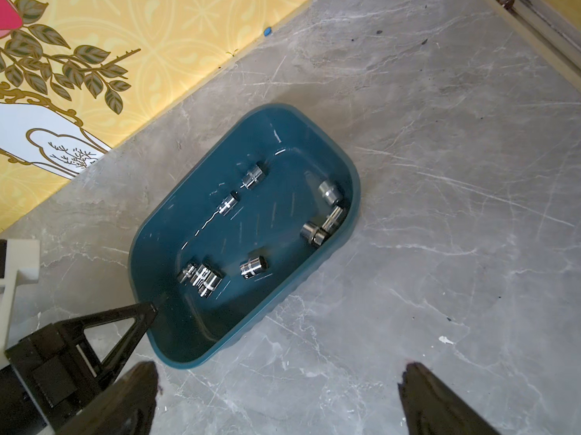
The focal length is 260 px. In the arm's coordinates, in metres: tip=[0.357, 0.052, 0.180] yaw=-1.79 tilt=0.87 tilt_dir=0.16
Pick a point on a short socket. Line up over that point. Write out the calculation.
Short socket: at (256, 265)
Where the gripper would land: (347, 343)
Offset right in the picture ≈ -0.088 m
Offset up in the picture ≈ 0.072 m
Picture right, in the arm's axes = (cos(yaw), sin(yaw)) = (cos(-1.79), sin(-1.79)) = (-0.217, -0.976)
Picture up, in the arm's axes = (-sin(yaw), cos(yaw)) = (0.976, -0.217)
Move = offset right × picture right + offset up × picture up = -0.088 × (-0.217, -0.976) + 0.072 × (0.976, -0.217) = (0.089, 0.070) m
Target = tip + move = (0.357, 0.052) + (0.089, 0.070) = (0.446, 0.122) m
Distance to move = √(0.089² + 0.070²) = 0.113 m
Already lined up (within 0.02 m)? 0.113 ≥ 0.02, so no
